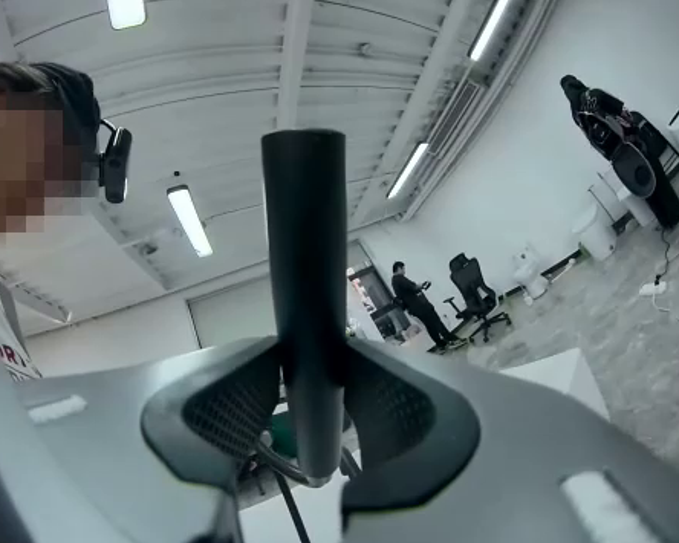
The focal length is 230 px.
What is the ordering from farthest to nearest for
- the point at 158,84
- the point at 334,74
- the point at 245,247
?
1. the point at 245,247
2. the point at 334,74
3. the point at 158,84

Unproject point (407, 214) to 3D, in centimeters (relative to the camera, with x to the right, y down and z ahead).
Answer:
(148.3, -118.2, 476.9)

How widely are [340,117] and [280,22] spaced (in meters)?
1.18

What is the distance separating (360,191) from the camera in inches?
145.38

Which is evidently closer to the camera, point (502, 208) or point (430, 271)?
point (502, 208)

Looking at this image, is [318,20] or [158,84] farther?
[318,20]

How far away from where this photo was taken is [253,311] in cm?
365.4

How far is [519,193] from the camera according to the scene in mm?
2924

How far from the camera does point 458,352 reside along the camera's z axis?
10.283ft

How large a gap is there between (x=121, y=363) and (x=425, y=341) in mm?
4878

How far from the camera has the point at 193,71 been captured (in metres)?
0.99

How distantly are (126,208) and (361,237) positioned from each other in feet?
12.56

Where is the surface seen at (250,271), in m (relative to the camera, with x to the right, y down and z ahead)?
(-1.522, 0.031, 3.766)

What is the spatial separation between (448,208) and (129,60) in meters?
4.84

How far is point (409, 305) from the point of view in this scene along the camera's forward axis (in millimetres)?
3636

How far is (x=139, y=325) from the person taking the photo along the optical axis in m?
2.85

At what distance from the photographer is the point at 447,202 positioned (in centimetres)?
408.9

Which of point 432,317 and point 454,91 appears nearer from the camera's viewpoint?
point 454,91

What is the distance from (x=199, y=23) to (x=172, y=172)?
1264 millimetres

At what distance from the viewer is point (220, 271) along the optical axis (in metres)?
3.49

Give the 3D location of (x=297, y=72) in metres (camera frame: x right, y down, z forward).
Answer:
(-0.283, -1.435, 1.259)

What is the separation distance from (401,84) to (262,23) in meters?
1.71

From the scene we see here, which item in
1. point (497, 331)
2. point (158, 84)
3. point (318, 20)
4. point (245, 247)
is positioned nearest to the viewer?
point (158, 84)
